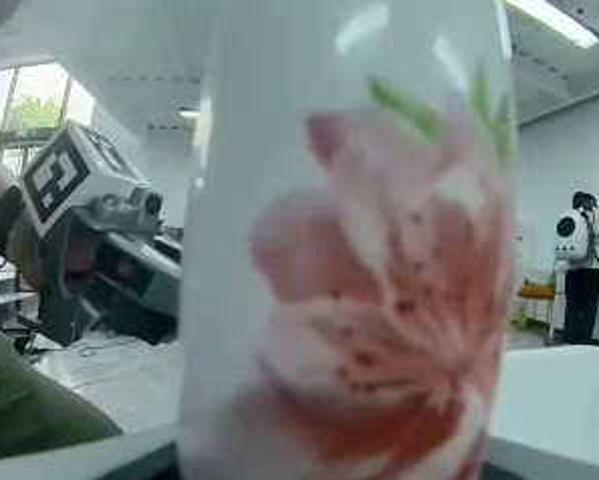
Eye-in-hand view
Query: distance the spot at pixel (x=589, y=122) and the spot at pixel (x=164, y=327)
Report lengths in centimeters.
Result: 418.3
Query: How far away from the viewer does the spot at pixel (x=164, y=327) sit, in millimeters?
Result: 262
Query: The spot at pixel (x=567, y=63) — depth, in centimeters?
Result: 218.0
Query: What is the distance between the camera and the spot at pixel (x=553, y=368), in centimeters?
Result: 40.5
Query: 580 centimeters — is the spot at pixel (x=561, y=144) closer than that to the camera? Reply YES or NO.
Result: YES
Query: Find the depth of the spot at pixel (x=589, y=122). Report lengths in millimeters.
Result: 2439
